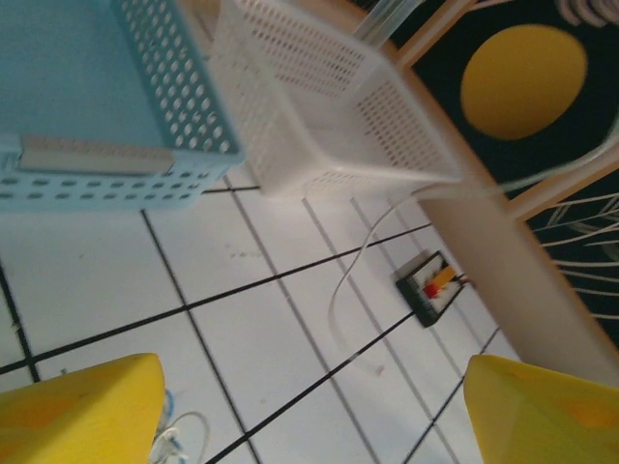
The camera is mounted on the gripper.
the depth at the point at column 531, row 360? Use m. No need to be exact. About 0.66 m
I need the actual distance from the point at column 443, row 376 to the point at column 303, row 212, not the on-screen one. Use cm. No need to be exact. About 25 cm
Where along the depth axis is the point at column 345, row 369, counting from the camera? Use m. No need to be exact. About 0.36 m
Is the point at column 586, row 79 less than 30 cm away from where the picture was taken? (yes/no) No
